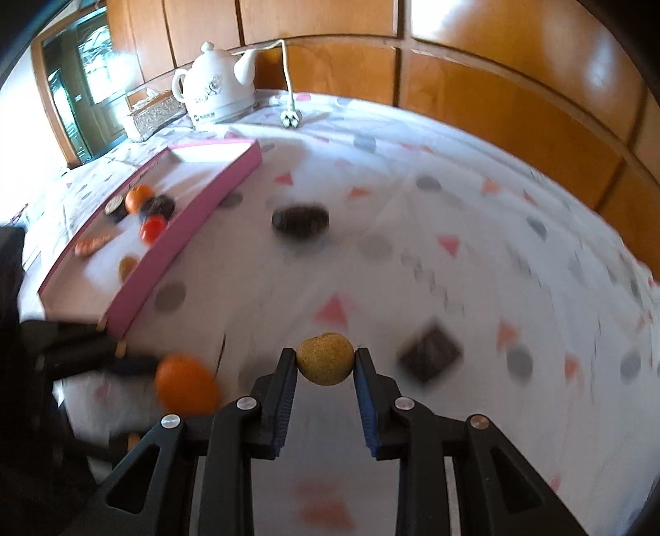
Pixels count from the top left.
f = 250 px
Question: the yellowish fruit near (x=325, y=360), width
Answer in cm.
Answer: 2.6 cm

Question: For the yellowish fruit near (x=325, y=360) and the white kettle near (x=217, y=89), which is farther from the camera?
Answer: the white kettle

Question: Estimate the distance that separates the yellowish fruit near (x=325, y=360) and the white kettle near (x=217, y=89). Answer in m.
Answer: 0.508 m

